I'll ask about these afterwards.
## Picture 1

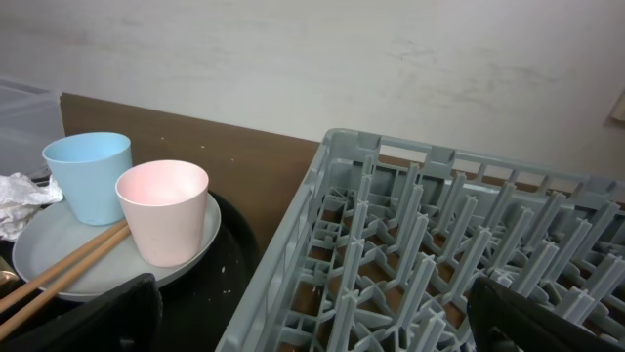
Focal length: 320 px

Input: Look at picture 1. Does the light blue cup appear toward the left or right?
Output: left
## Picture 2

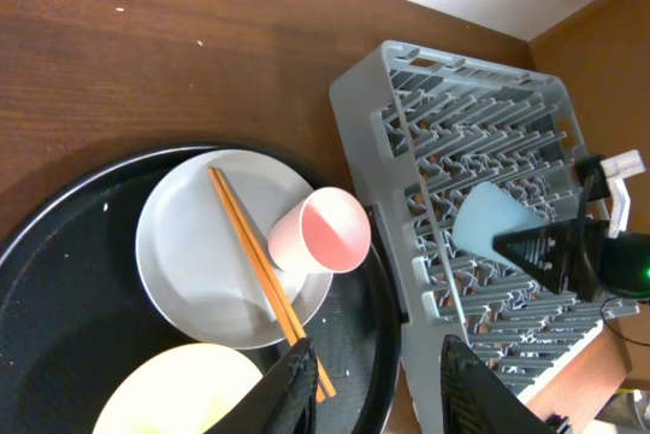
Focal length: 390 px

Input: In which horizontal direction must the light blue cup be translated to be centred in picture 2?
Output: left
